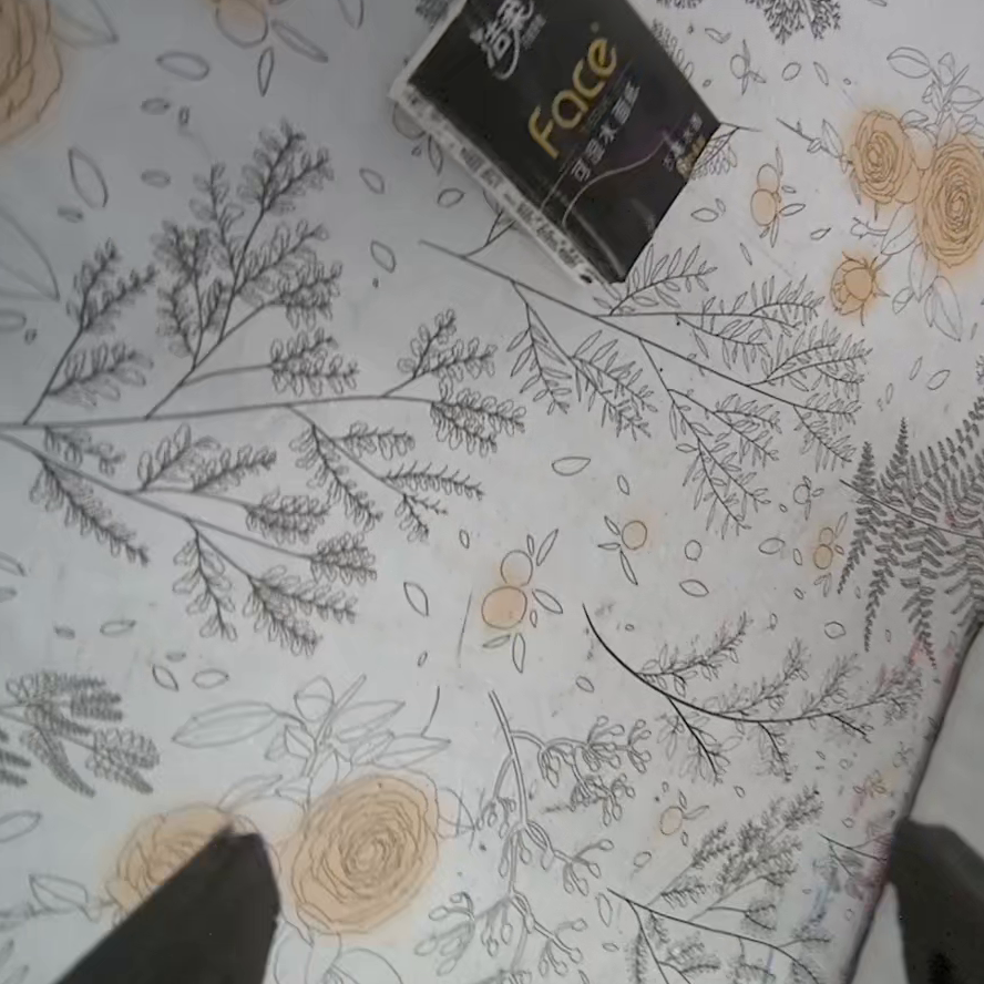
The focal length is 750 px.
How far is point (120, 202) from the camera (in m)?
0.14
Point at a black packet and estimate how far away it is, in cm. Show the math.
Pixel: (543, 84)
Edges: (482, 184), (645, 23)
Span in the image = sqrt((645 - 482)**2 + (184 - 23)**2) = 229 px
Real span ~ 4.9 cm
Depth = focal length * real span / span in the image = 750 * 4.9 / 229 = 16.0 cm
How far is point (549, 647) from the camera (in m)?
0.20
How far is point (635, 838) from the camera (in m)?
0.23
